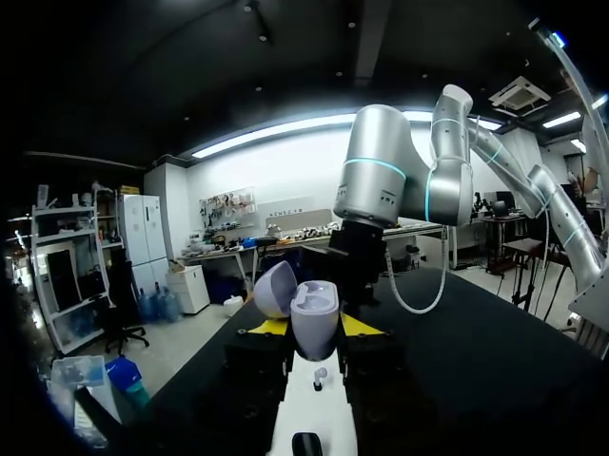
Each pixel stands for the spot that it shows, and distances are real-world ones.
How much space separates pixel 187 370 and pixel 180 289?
250.0 centimetres

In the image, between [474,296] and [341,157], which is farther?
[341,157]

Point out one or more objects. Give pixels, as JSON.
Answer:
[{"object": "lavender earbud case", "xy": [312, 313]}]

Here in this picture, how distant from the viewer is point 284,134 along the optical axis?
10.083 ft

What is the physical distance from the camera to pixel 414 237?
2996 millimetres

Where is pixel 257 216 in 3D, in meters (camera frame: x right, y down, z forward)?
(-1.013, -0.382, 3.211)

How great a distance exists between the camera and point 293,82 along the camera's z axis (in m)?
2.38

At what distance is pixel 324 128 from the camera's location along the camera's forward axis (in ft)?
9.95

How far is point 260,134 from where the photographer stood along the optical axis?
2722 millimetres

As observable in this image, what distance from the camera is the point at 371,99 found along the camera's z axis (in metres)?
2.47

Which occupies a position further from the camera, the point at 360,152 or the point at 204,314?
the point at 204,314

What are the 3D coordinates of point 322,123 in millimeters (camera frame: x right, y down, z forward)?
(53, -1742, 2681)

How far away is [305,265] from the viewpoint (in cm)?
26.3

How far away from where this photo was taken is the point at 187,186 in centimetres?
333.8

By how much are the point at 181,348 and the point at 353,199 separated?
2.15m

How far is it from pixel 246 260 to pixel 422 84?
164.64 inches

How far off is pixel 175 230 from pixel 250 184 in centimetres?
160.7

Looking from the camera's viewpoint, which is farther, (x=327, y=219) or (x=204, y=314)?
(x=327, y=219)
